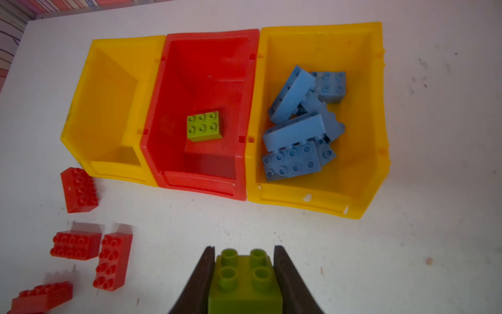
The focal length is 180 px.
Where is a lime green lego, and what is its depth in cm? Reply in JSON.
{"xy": [244, 291], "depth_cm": 6.8}
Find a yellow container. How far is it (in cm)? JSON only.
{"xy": [298, 41], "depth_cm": 19.5}
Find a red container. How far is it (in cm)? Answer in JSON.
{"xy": [206, 70], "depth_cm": 26.1}
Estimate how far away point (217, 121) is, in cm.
24.6
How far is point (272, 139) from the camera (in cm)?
19.5
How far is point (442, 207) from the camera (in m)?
0.195
